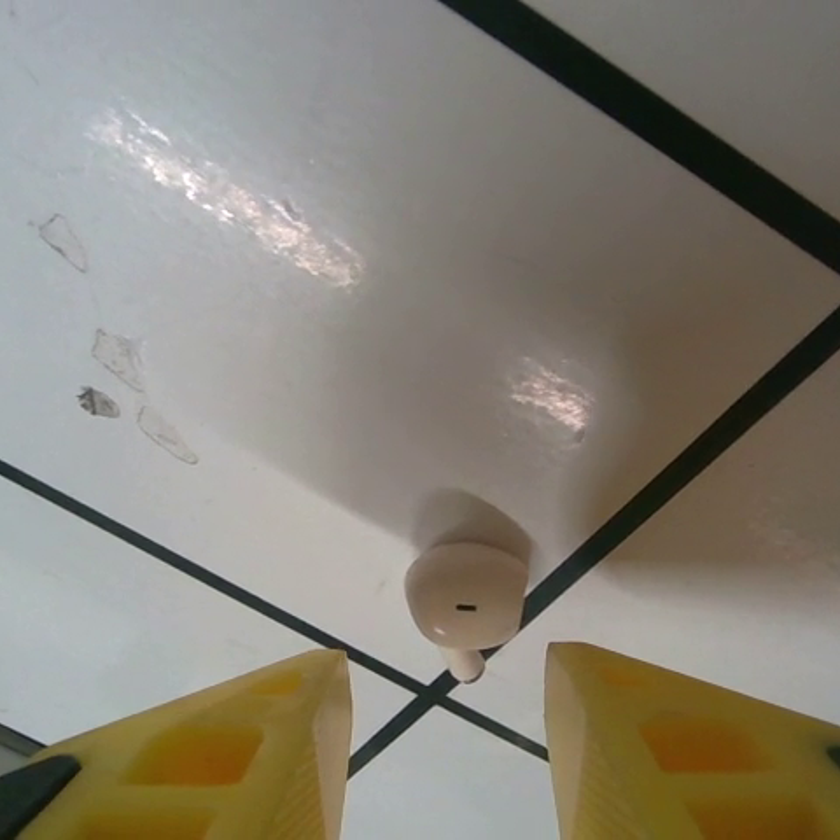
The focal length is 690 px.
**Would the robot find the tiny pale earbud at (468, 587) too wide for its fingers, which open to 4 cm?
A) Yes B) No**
B

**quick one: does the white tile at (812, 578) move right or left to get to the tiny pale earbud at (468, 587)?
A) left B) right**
A

